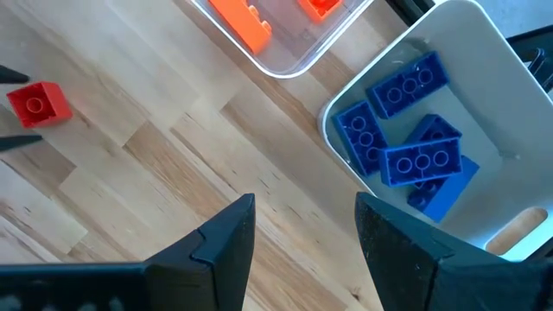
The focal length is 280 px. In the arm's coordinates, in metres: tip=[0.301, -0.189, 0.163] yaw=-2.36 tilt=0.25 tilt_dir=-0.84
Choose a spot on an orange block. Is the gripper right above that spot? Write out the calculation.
Orange block: at (240, 15)
Where the gripper would land: (290, 156)
Offset right in the picture: about -0.043 m
Offset up in the picture: about 0.117 m
Picture right, in the arm's axes = (cos(yaw), sin(yaw)) = (cos(-2.36), sin(-2.36)) = (-0.710, -0.704)
Picture up, in the arm's axes = (-sin(yaw), cos(yaw)) = (0.704, -0.710)
Move = offset right * picture right + offset up * picture up = -0.043 * (-0.710, -0.704) + 0.117 * (0.704, -0.710) = (0.113, -0.053) m
Target = tip + move = (0.301, -0.189) + (0.113, -0.053) = (0.414, -0.242) m
Length of the move = sqrt(0.113^2 + (-0.053)^2) = 0.125 m
Lined up (within 0.02 m)? 0.125 >= 0.02, so no
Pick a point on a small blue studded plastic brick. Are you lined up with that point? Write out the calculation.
Small blue studded plastic brick: at (423, 161)
Where the gripper would land: (290, 156)
Offset right in the picture: about 0.115 m
Offset up in the picture: about 0.000 m
Picture right, in the arm's axes = (cos(yaw), sin(yaw)) = (cos(-2.36), sin(-2.36)) = (-0.710, -0.704)
Picture up, in the arm's axes = (-sin(yaw), cos(yaw)) = (0.704, -0.710)
Move = offset right * picture right + offset up * picture up = 0.115 * (-0.710, -0.704) + 0.000 * (0.704, -0.710) = (-0.082, -0.081) m
Target = tip + move = (0.301, -0.189) + (-0.082, -0.081) = (0.219, -0.270) m
Length of the move = sqrt((-0.082)^2 + (-0.081)^2) = 0.115 m
Lined up (within 0.02 m)? 0.115 >= 0.02, so no
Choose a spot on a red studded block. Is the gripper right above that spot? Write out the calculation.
Red studded block: at (37, 100)
Where the gripper would land: (290, 156)
Offset right in the picture: about -0.224 m
Offset up in the picture: about 0.050 m
Picture right, in the arm's axes = (cos(yaw), sin(yaw)) = (cos(-2.36), sin(-2.36)) = (-0.710, -0.704)
Picture up, in the arm's axes = (-sin(yaw), cos(yaw)) = (0.704, -0.710)
Move = offset right * picture right + offset up * picture up = -0.224 * (-0.710, -0.704) + 0.050 * (0.704, -0.710) = (0.194, 0.122) m
Target = tip + move = (0.301, -0.189) + (0.194, 0.122) = (0.495, -0.067) m
Length of the move = sqrt(0.194^2 + 0.122^2) = 0.229 m
Lined up (within 0.02 m)? 0.229 >= 0.02, so no
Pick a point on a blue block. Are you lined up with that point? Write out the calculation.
Blue block: at (396, 93)
Where the gripper would land: (290, 156)
Offset right in the picture: about 0.096 m
Offset up in the picture: about 0.060 m
Picture right, in the arm's axes = (cos(yaw), sin(yaw)) = (cos(-2.36), sin(-2.36)) = (-0.710, -0.704)
Picture up, in the arm's axes = (-sin(yaw), cos(yaw)) = (0.704, -0.710)
Move = offset right * picture right + offset up * picture up = 0.096 * (-0.710, -0.704) + 0.060 * (0.704, -0.710) = (-0.026, -0.110) m
Target = tip + move = (0.301, -0.189) + (-0.026, -0.110) = (0.275, -0.299) m
Length of the move = sqrt((-0.026)^2 + (-0.110)^2) = 0.113 m
Lined up (within 0.02 m)? 0.113 >= 0.02, so no
